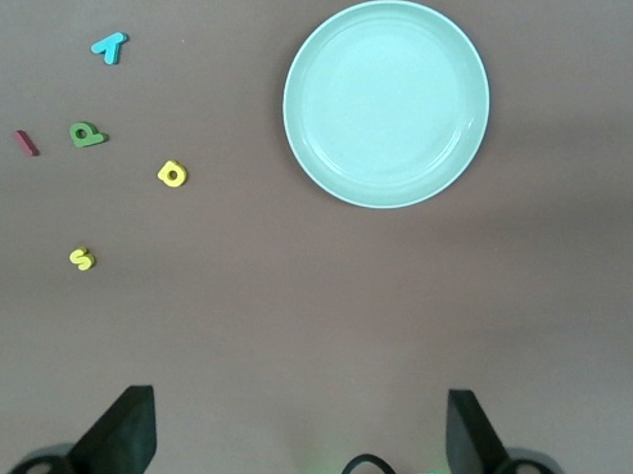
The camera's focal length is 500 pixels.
Query: Is the blue plate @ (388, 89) found on the right side of the jaws from the camera's view?
Result: yes
Query: How far is it, along the gripper's heading, from the fingertips to the blue plate?
Result: approx. 346 mm
